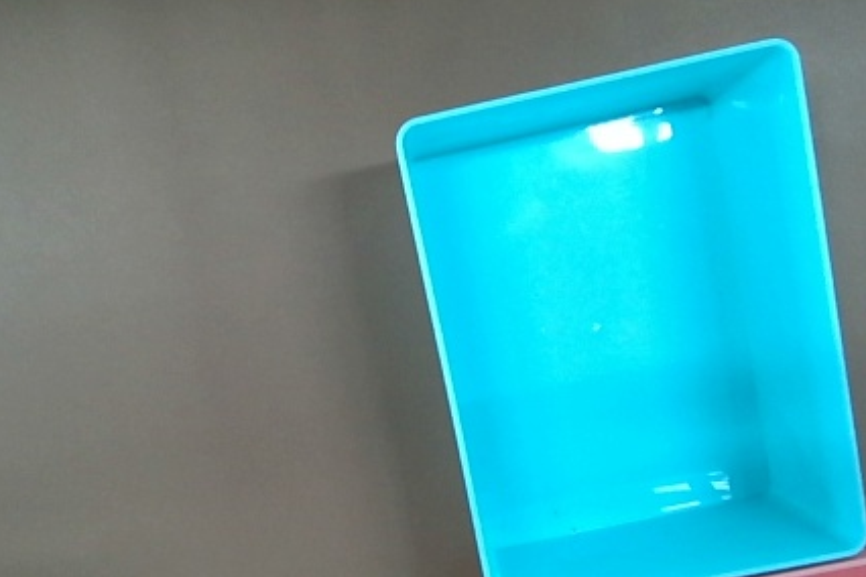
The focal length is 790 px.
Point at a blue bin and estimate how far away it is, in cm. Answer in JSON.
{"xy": [619, 230], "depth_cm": 56.9}
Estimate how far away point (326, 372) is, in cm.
58.6
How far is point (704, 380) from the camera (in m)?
0.578
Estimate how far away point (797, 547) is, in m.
0.505
